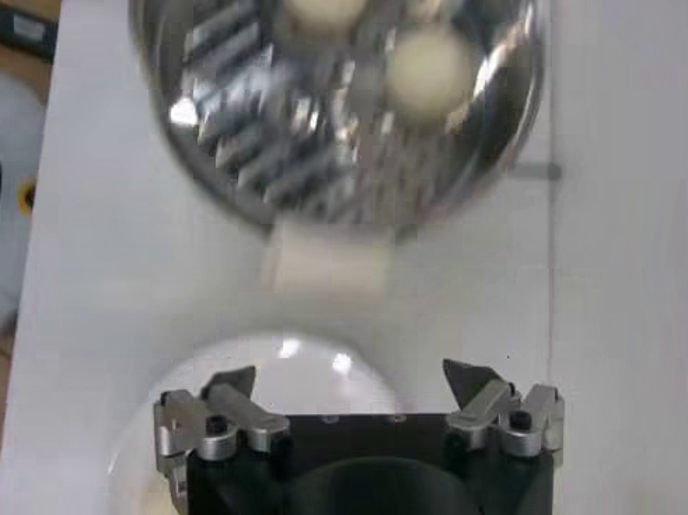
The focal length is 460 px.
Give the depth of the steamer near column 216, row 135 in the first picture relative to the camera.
35.8 centimetres or so.
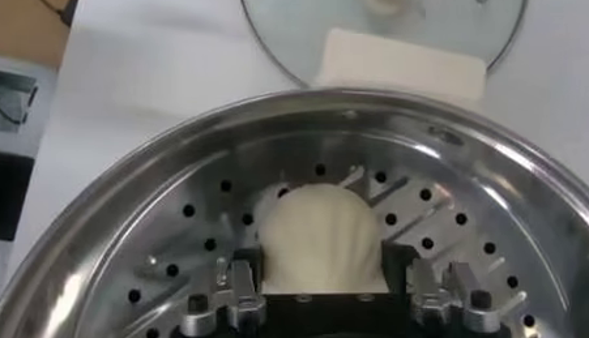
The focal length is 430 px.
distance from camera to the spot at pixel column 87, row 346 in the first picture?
The depth is 45.1 centimetres.
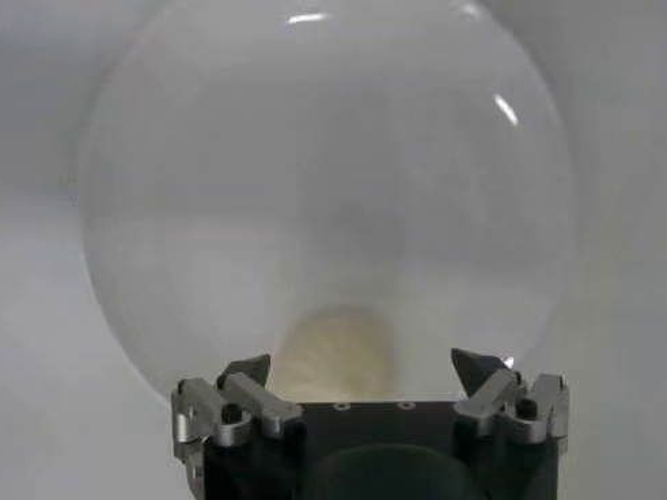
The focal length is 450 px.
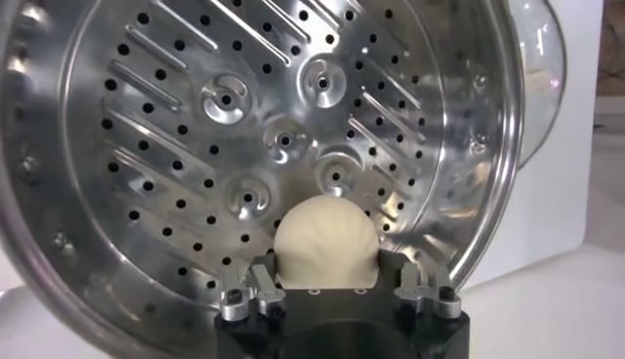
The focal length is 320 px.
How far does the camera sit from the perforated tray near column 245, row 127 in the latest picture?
Roughly 23.1 centimetres from the viewpoint.
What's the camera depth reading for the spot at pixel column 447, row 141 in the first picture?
I'd say 40.0 centimetres.
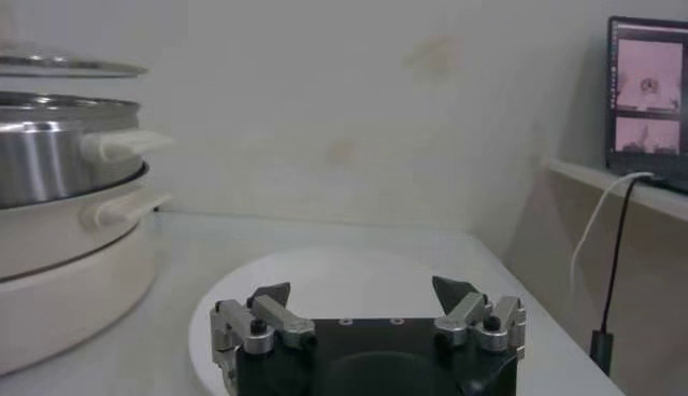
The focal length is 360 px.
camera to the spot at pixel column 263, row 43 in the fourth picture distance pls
22.3 centimetres or so.
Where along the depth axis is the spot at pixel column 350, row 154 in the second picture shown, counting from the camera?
The spot at pixel column 350, row 154 in the second picture shown sits about 24.2 centimetres away.
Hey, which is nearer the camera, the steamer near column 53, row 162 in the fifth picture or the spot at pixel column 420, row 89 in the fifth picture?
The steamer near column 53, row 162 in the fifth picture, it seems.
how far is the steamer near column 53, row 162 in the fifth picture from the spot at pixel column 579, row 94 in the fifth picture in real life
I get 80.0 centimetres.
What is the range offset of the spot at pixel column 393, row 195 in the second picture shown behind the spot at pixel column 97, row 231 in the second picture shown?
By about 4.5 centimetres.
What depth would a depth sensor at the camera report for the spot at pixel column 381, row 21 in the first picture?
It's 39.6 centimetres away.
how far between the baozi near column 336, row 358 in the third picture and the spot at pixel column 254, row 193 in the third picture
~12.4 centimetres
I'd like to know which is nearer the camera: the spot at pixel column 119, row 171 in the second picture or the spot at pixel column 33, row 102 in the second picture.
The spot at pixel column 119, row 171 in the second picture is in front.
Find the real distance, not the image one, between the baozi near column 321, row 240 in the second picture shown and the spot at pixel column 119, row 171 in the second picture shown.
Just about 10.1 centimetres.
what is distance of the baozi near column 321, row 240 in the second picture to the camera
Approximately 21.8 centimetres.
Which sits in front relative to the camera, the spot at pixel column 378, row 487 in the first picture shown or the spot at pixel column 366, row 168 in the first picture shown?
The spot at pixel column 378, row 487 in the first picture shown is nearer.
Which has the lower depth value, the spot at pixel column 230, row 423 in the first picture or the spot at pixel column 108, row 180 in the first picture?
The spot at pixel column 230, row 423 in the first picture, by the look of it.
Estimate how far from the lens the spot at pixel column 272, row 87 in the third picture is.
Around 27.9 centimetres.
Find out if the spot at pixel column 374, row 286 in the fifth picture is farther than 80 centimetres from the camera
nope
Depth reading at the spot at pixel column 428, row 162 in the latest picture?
Approximately 68.7 centimetres.
